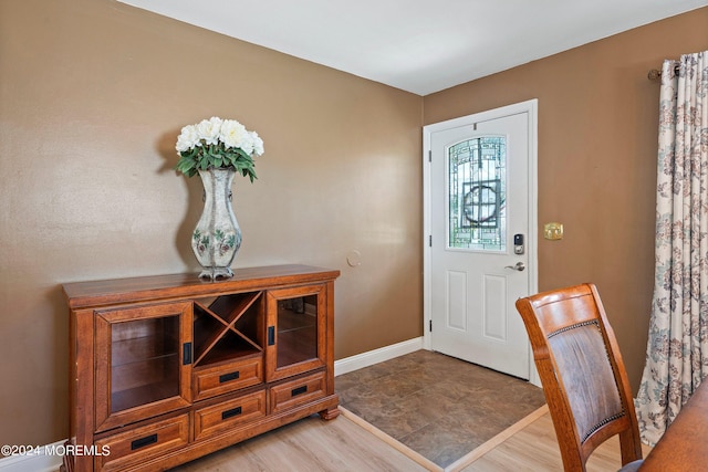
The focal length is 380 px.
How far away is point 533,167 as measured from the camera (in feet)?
9.52

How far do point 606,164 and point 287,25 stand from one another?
7.37 ft

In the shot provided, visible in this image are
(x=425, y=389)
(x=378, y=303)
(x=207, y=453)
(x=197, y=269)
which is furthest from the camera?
(x=378, y=303)

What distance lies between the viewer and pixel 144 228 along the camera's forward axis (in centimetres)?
221

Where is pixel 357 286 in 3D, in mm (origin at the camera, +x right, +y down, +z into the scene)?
(32, 425, 3209)

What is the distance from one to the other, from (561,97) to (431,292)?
6.29 feet

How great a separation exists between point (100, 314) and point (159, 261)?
623 mm

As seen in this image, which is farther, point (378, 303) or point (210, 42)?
point (378, 303)

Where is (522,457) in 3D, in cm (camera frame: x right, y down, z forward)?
(89, 117, 203)

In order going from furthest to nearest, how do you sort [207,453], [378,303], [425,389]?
1. [378,303]
2. [425,389]
3. [207,453]

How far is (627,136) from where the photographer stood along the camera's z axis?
2.42 m

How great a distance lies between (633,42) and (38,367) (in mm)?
3839

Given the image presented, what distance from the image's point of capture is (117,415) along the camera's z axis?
1.71 metres

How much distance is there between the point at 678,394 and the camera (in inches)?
82.6

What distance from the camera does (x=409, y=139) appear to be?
11.7 feet

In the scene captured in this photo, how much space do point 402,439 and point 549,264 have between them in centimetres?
163

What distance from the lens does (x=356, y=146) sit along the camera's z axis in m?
3.18

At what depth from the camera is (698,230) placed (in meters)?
2.05

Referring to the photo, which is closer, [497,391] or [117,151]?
[117,151]

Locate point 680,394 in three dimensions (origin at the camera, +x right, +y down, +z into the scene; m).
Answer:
(1.79, 0.87, 2.10)

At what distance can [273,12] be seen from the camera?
7.36ft

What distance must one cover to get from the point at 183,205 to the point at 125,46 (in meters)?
0.92

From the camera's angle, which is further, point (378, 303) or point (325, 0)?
point (378, 303)
